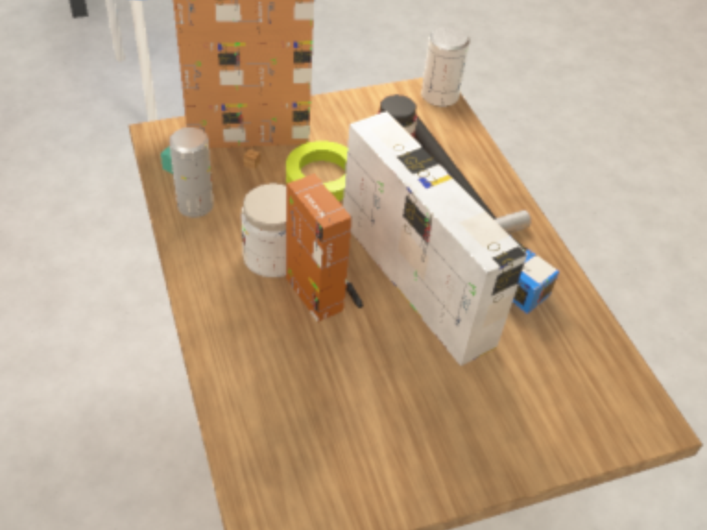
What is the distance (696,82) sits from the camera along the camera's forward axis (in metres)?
2.679

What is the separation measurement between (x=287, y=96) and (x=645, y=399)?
0.663 metres

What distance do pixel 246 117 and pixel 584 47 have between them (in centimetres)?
184.8

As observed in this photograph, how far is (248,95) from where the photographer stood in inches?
48.72

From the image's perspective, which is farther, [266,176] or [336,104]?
[336,104]

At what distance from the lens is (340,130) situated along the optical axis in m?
1.357

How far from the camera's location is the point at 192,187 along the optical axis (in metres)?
1.152

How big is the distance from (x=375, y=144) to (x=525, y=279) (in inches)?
10.52

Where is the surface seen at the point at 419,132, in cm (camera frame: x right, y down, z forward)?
(10.8, -21.6, 133.1)

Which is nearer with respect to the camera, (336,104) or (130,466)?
(336,104)

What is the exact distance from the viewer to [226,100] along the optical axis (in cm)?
124.0

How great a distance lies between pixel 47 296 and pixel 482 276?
1329 millimetres

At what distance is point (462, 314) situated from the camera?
1.009 meters

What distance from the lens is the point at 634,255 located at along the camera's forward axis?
2149 millimetres

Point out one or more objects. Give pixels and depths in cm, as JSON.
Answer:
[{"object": "box", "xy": [246, 48], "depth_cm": 117.5}, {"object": "jar", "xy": [264, 229], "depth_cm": 106.6}]

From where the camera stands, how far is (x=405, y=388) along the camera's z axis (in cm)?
103.4

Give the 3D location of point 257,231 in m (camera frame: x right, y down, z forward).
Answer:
(-0.126, -0.044, 1.072)
